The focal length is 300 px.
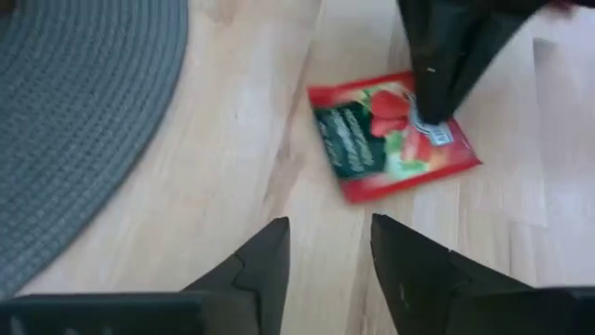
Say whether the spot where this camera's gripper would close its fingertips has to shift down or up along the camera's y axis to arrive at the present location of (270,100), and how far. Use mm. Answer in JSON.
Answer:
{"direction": "up", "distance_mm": 56}

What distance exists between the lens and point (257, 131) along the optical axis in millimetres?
151

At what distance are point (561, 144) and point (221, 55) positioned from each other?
198mm

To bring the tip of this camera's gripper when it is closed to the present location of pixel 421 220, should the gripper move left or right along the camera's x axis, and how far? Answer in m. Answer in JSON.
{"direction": "right", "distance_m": 0.048}

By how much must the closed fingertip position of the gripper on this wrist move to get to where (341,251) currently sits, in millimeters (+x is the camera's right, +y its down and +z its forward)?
(8, 17, 24)

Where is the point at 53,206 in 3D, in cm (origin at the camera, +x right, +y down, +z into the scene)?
(-10.5, 1.5, 12.7)

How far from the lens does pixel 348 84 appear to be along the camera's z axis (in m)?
0.17

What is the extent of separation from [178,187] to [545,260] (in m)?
0.18

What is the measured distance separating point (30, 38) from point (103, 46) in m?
0.04

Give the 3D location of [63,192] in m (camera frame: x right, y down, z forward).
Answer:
(-0.103, 0.009, 0.129)

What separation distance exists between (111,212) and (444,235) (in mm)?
151

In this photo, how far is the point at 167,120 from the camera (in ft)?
0.48

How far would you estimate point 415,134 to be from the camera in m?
0.16

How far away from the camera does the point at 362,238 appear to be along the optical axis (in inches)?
5.40

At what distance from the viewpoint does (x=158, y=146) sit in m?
0.14

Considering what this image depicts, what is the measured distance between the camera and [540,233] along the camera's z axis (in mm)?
148

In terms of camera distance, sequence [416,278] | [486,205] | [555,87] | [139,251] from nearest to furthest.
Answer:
[416,278]
[139,251]
[486,205]
[555,87]

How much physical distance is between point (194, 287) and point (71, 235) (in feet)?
0.32

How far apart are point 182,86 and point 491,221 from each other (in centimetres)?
17.0

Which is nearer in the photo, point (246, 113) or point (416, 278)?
point (416, 278)

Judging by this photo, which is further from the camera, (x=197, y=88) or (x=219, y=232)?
(x=197, y=88)

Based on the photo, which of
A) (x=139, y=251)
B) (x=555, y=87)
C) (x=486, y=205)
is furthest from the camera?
(x=555, y=87)

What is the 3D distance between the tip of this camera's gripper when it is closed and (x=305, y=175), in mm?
40

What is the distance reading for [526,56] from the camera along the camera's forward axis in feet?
0.62

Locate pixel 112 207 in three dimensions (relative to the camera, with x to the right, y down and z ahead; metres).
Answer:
(-0.081, 0.016, 0.130)

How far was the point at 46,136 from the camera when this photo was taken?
0.14m
